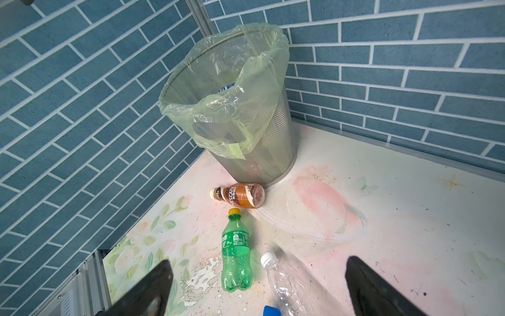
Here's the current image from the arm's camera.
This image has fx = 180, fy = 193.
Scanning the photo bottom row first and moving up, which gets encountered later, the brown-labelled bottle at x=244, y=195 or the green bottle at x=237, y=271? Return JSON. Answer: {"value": "the brown-labelled bottle"}
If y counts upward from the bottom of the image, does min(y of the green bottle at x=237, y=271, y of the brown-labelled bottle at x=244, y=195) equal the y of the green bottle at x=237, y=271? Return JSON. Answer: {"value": "yes"}
